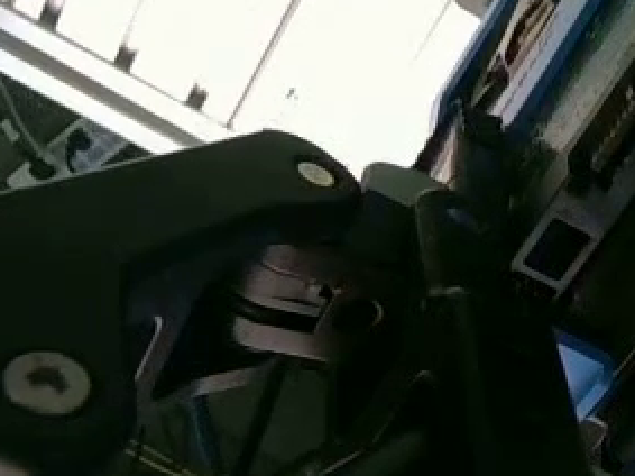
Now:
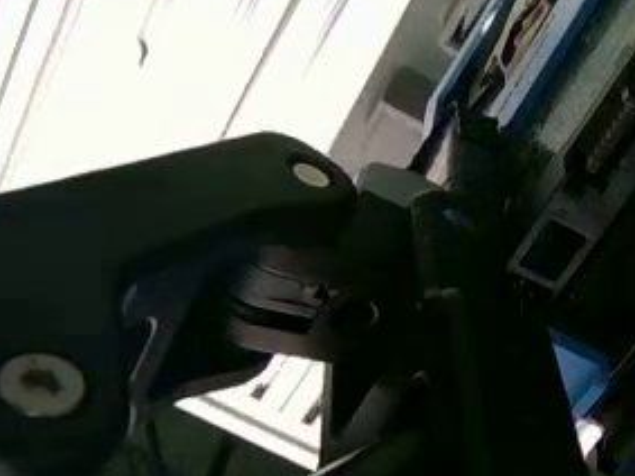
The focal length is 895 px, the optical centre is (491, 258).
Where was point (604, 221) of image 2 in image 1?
moved
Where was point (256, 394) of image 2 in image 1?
hidden
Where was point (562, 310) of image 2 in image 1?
moved
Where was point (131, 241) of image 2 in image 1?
on the gripper
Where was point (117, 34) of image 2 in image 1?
out of view
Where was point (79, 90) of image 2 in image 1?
out of view
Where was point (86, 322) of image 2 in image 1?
on the gripper
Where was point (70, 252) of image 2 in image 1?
on the gripper
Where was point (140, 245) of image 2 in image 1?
on the gripper
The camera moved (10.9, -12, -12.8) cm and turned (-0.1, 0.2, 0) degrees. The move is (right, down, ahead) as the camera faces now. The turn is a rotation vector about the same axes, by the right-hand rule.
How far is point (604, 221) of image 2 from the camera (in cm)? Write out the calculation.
In image 1: it moved, so can't triangulate
Depth by eye ~ 12.0 cm
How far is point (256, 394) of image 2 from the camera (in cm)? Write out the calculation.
In image 1: hidden, so can't triangulate
Depth by eye ~ 61.9 cm
